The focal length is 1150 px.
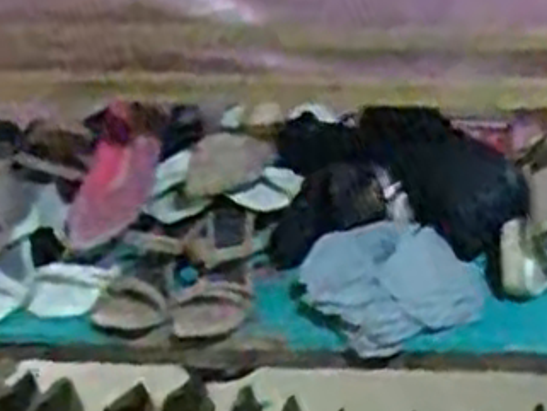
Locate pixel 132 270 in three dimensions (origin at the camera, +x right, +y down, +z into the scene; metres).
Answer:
(-0.158, 0.073, 1.320)

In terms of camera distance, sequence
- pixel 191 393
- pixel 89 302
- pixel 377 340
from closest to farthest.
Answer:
pixel 377 340 → pixel 89 302 → pixel 191 393

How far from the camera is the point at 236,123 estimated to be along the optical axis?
4.544 ft

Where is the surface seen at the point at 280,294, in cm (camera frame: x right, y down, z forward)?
(0.8, 9.7, 127.2)

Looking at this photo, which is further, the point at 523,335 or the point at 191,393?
the point at 191,393

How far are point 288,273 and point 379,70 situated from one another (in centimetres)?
25.3

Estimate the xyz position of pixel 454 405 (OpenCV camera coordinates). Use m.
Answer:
(0.261, 0.289, 1.646)

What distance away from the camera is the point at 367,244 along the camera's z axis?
1293mm

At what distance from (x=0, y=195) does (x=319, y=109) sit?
0.405 meters

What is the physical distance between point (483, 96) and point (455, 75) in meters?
0.042

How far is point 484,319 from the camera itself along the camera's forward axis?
1262 mm

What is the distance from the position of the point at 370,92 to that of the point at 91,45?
0.312m

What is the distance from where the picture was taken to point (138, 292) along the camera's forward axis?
134.6 cm

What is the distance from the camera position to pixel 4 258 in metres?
1.302

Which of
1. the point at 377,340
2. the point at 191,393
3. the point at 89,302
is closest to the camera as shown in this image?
the point at 377,340

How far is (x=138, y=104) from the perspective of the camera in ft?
4.452

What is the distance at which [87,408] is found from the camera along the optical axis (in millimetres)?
1631

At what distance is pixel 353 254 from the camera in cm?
130.9

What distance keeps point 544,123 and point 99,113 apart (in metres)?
0.517

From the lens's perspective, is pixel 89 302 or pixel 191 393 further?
pixel 191 393

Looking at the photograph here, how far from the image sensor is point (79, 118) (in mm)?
1377

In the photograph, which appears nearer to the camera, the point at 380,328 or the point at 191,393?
the point at 380,328

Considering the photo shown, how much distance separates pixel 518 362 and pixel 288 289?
0.273 metres
